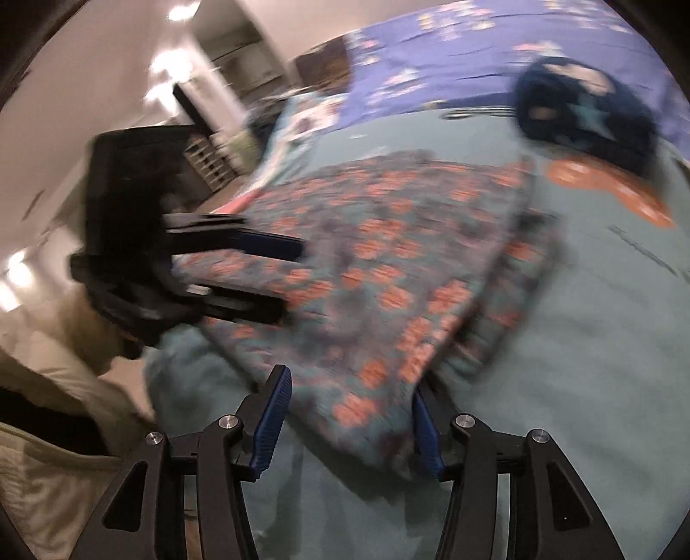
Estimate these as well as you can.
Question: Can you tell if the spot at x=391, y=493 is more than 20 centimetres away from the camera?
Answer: nope

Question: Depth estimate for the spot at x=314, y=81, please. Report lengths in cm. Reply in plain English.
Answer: The camera is 108.3 centimetres from the spot at x=314, y=81.

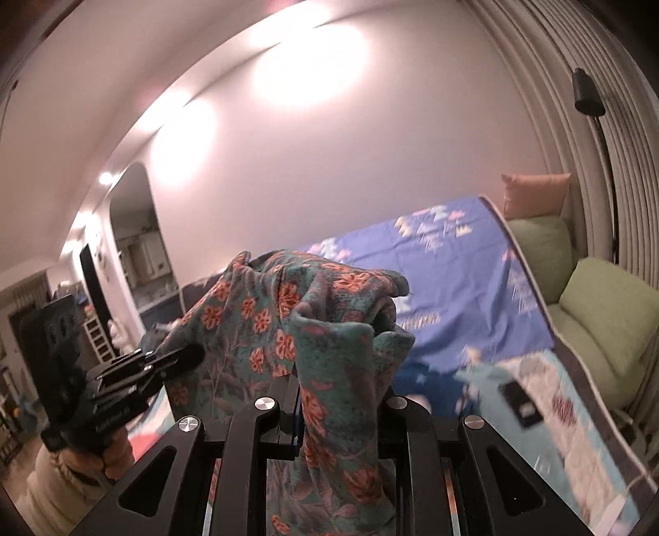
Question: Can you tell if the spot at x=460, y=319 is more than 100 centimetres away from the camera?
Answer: nope

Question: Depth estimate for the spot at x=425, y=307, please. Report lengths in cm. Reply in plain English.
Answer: The camera is 91.0 centimetres from the spot at x=425, y=307.

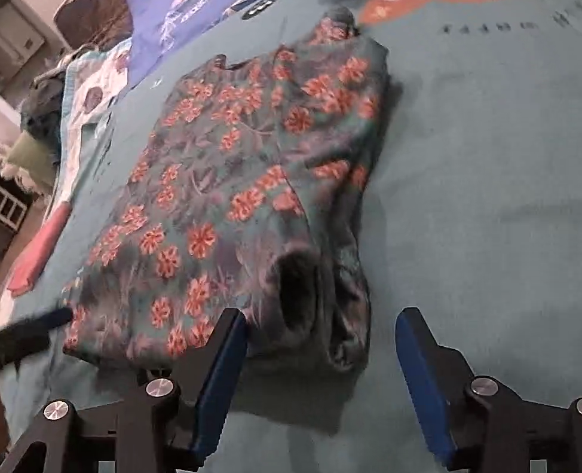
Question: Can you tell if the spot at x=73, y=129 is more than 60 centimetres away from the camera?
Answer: yep

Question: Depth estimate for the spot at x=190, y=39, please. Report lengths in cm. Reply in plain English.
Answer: The camera is 81.8 centimetres from the spot at x=190, y=39.

